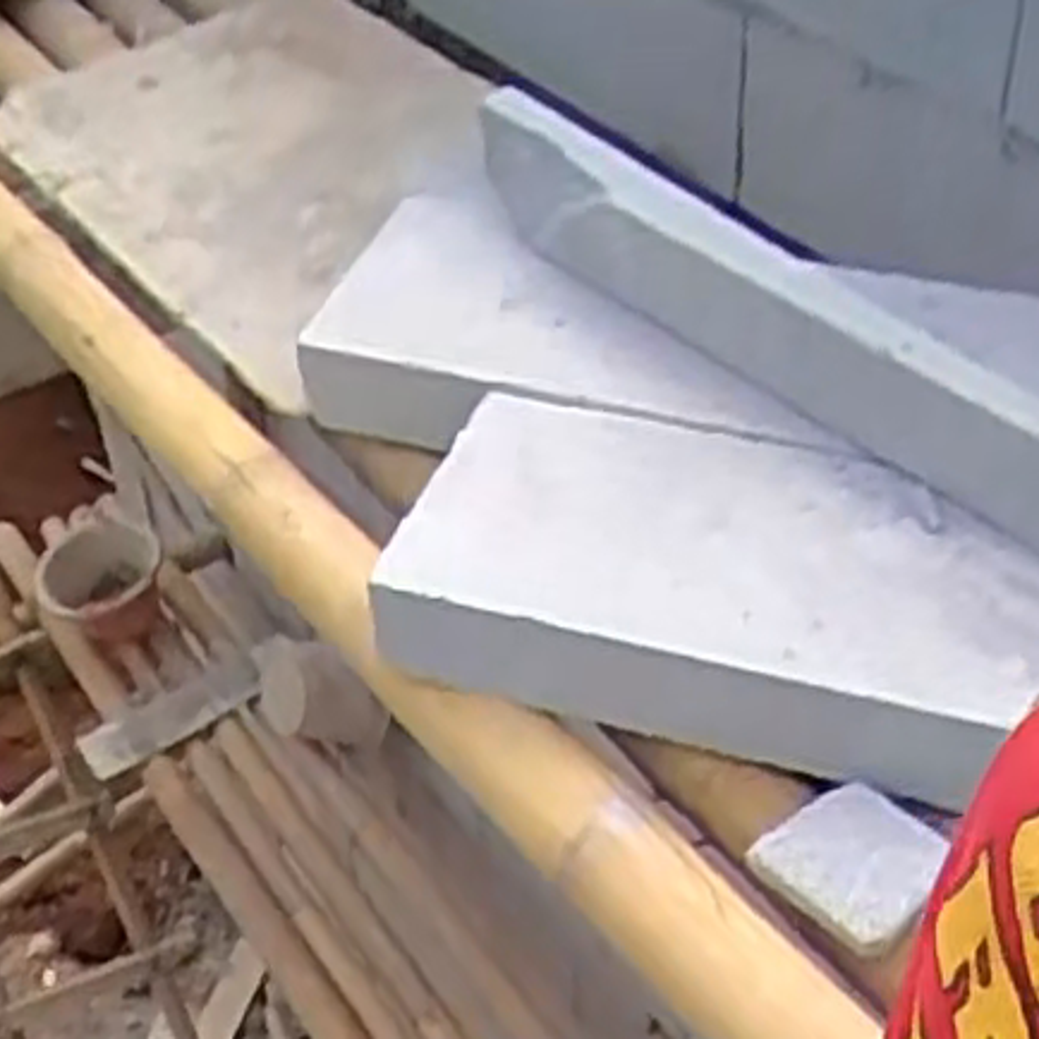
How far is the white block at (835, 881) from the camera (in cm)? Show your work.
Opposite edges: (771, 829), (905, 932)
Real size ≈ 9.0 cm
Size in pixels = √((905 - 771)² + (932 - 829)²) = 169 px
Focal length ≈ 1610 px
Depth = focal length × real size / size in pixels = 1610 × 9.0 / 169 = 85.7 cm
